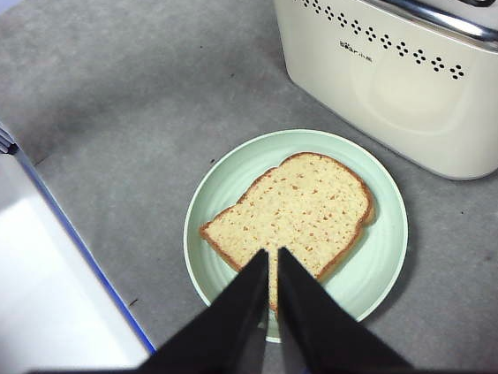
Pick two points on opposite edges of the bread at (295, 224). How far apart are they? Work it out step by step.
True span ≈ 11.2 cm
Opposite edges: (256, 179), (333, 268)
Span in pixels = √((333 - 256)² + (268 - 179)²) = 118 px
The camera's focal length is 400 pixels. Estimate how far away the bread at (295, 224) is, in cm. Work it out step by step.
Distance from the camera = focal length × true span / span in pixels = 400 × 11.2 / 118 = 38.0 cm
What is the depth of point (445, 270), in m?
0.337
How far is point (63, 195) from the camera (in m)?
0.443
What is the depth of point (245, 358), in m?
0.078
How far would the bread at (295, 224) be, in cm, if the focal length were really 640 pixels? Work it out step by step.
Distance from the camera = focal length × true span / span in pixels = 640 × 11.2 / 118 = 60.7 cm
